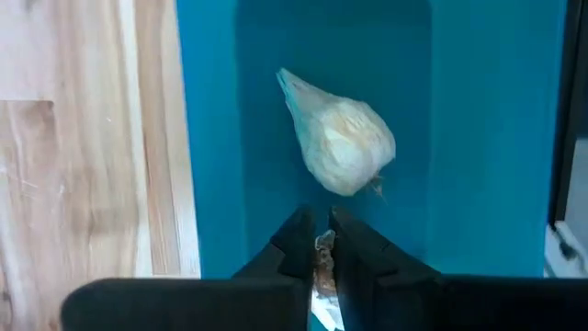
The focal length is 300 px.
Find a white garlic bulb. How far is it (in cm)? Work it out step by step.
Position in the image: (345, 137)
Edges: (301, 150), (352, 100)
Size in pixels = √((352 - 301)² + (150 - 100)²) = 71 px
Actual size ≈ 3.1 cm
Distance = focal length × actual size / size in pixels = 300 × 3.1 / 71 = 13.1 cm
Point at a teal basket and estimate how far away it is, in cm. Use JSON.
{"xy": [447, 62], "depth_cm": 16.0}
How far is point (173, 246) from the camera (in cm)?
16.6
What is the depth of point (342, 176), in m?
0.12
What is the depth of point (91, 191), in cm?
15.8
